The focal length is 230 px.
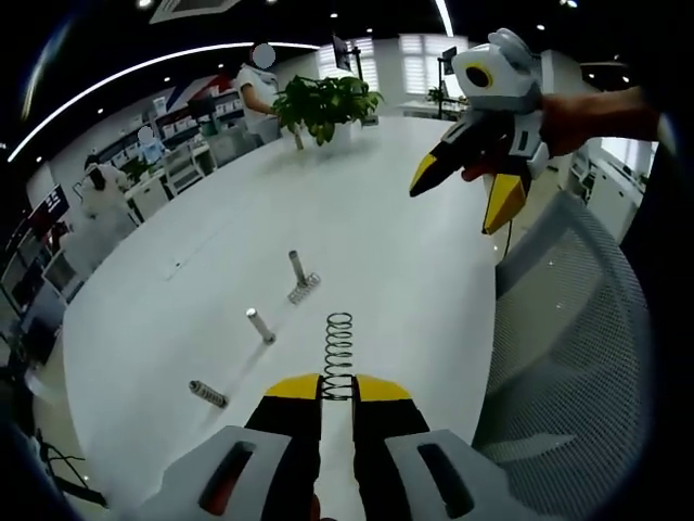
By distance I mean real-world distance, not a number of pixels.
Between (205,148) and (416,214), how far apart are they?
9.996 ft

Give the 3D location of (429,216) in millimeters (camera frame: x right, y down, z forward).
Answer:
(171, -105, 410)

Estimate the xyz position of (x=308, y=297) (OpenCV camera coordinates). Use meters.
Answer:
(-0.044, 0.036, 0.308)

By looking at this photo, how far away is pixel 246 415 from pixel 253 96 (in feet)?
5.280

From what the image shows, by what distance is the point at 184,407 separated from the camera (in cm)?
20.1

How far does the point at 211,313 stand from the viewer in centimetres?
30.9

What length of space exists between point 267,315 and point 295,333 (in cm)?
5.3

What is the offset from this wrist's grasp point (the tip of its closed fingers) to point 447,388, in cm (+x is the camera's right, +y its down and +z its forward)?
(10.5, 6.1, 8.0)

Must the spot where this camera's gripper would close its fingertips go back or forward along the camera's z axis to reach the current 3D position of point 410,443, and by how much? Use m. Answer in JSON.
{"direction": "back", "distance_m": 0.064}

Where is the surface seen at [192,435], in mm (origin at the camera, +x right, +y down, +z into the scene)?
(-175, 193, 174)

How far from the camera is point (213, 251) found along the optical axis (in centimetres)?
43.1

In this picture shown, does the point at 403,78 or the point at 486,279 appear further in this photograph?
the point at 403,78

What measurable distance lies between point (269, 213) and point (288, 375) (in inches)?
15.13

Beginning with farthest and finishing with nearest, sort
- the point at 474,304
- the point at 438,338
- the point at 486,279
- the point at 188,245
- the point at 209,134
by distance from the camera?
the point at 209,134
the point at 188,245
the point at 486,279
the point at 474,304
the point at 438,338

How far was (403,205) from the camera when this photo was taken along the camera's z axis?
0.447 meters

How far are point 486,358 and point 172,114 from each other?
241.46 inches

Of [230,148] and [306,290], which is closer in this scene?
[306,290]

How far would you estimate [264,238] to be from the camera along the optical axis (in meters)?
0.431

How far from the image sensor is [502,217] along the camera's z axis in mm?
127

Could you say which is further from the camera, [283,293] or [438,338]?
[283,293]

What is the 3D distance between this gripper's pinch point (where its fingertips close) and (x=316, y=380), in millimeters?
25

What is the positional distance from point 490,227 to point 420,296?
16.6 cm

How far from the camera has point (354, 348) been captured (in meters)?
0.247

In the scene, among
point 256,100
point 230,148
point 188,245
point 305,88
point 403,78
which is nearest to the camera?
point 188,245

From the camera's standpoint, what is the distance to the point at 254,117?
3.942ft

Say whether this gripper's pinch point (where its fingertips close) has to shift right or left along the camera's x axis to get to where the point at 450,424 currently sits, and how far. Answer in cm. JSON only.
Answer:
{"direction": "right", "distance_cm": 10.2}

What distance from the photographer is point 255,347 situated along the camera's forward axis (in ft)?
0.856
